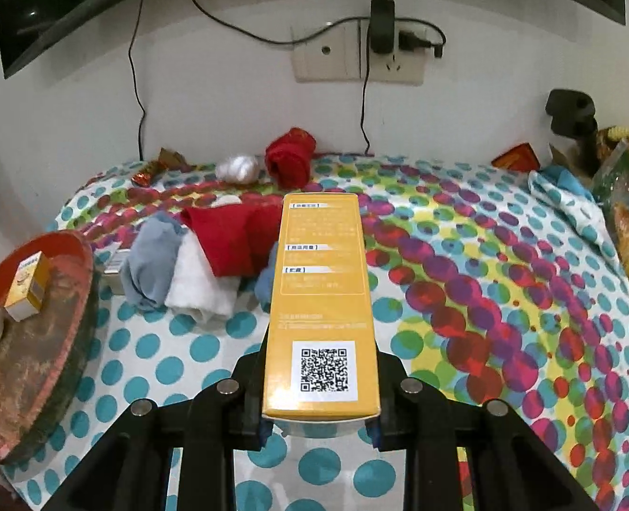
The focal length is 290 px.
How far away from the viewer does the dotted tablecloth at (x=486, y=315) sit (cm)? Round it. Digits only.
20
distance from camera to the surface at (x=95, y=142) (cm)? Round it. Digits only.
42
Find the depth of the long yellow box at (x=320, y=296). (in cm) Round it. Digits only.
9
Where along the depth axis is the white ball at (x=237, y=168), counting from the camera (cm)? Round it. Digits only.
34
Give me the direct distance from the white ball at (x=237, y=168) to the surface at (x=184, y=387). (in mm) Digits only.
255
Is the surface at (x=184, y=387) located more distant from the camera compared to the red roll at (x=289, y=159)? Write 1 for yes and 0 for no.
0
